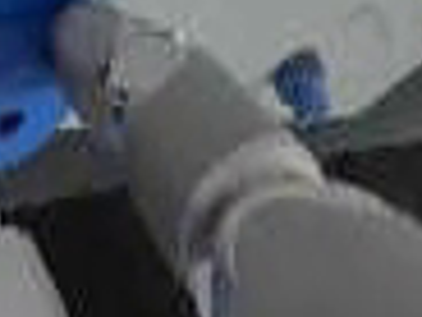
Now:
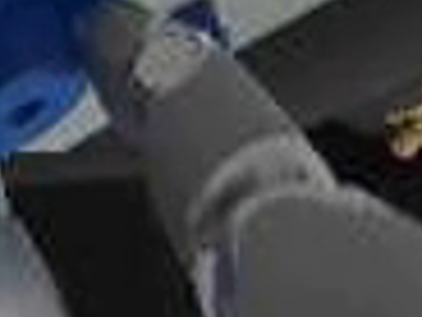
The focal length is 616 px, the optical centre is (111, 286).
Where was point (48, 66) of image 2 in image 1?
moved
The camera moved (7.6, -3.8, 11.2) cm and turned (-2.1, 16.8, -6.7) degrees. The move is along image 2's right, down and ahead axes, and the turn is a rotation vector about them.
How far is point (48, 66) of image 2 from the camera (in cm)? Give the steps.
Match in image 1: it moved, so can't triangulate
Depth ~ 11.5 cm
